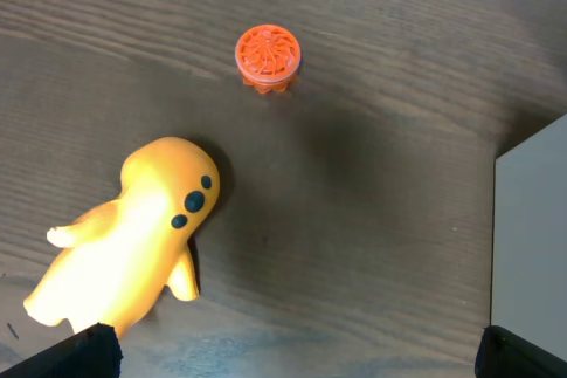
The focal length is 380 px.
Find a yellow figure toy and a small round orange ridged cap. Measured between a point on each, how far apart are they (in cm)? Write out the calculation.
Yellow figure toy: pixel (124, 258), depth ~ 21.8 cm
Small round orange ridged cap: pixel (268, 47), depth ~ 29.8 cm
Difference in the image plane ~ 17.4 cm
Depth difference = 29.8 - 21.8 = 8.0 cm
Distance = sqrt(difference in the image plane**2 + depth difference**2) = sqrt(17.4**2 + 8.0**2) = 19.2 cm
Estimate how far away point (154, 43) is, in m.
0.321
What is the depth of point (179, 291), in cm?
25.7
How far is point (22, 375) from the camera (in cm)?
6.8
